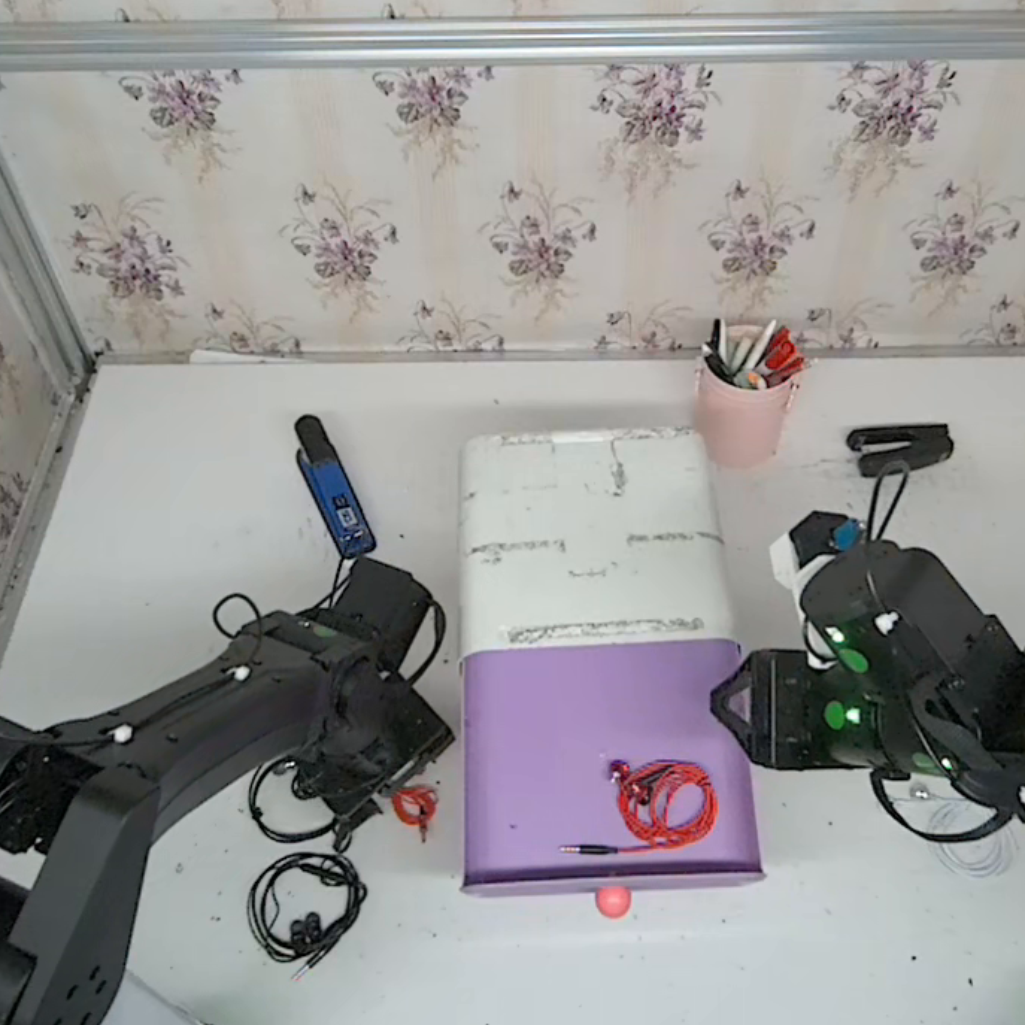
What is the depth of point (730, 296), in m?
1.223
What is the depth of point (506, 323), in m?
1.235
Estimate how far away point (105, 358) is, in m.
1.255
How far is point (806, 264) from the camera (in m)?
1.190
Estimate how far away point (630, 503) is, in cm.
81.9
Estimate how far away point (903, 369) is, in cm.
123.7
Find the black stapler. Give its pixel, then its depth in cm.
(918, 443), 113.0 cm
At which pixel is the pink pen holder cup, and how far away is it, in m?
(749, 379), 1.044 m
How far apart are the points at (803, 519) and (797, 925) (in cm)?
38.2
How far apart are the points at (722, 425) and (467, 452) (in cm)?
33.9
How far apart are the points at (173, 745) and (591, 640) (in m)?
0.305
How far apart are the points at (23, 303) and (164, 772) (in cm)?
83.3
